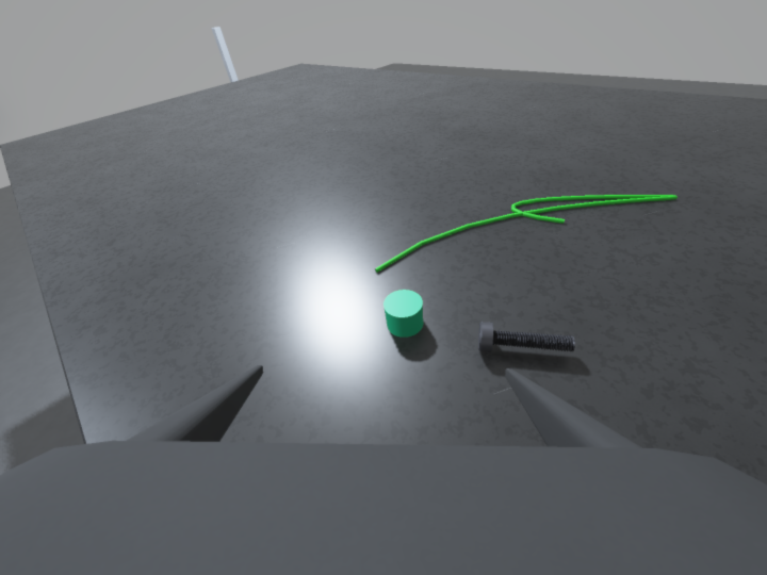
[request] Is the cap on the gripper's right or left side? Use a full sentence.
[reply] With respect to the fingers, the cap is located on the right.
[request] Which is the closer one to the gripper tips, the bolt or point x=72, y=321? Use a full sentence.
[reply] Of point x=72, y=321 and the bolt, the fingertips are closer to the bolt.
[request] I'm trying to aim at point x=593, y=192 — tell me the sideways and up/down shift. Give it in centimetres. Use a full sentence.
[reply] Getting the TCP in line with point x=593, y=192 takes 21.5 cm right and 8.8 cm up.
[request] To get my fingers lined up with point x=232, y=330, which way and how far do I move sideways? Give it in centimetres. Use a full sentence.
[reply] The left-right offset of point x=232, y=330 with respect to the end effector is 11.6 cm left.
